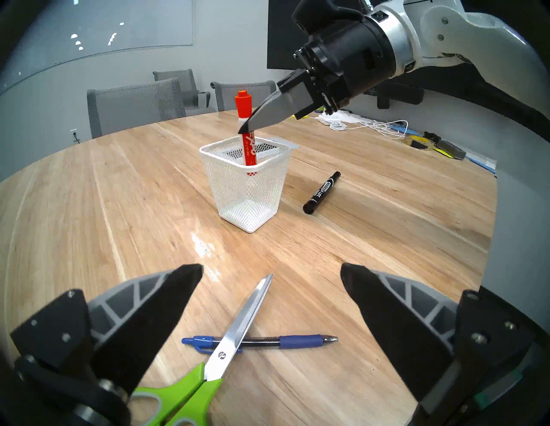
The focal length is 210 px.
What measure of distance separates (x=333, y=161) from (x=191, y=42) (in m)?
2.597

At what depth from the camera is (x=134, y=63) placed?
1808mm

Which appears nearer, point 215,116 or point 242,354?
point 242,354

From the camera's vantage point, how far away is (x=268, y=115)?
222 millimetres

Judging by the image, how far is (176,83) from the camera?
92.5 centimetres

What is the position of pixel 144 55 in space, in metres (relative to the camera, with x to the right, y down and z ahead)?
(-1.353, -1.633, 1.838)

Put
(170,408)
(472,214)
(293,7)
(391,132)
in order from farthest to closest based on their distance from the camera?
(293,7), (391,132), (472,214), (170,408)

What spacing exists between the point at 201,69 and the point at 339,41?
2.600m

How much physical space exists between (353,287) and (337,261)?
0.177m

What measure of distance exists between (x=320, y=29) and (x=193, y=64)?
2.731 m

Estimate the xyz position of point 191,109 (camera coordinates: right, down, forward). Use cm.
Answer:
(-93.4, -115.2, 224.1)

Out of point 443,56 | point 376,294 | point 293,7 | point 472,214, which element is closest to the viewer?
point 376,294

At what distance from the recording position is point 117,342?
0.169 feet

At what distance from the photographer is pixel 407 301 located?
6.7 cm

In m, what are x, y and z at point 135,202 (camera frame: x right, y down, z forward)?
(-0.247, -0.015, 0.352)

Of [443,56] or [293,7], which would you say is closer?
[443,56]

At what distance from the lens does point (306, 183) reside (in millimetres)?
434

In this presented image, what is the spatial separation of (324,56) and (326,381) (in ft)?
0.945

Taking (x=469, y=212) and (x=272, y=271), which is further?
(x=469, y=212)

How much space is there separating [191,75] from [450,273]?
2.780 m

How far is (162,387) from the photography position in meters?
0.143

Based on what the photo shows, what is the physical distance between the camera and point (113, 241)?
0.894 ft

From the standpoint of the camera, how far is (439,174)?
52.5cm
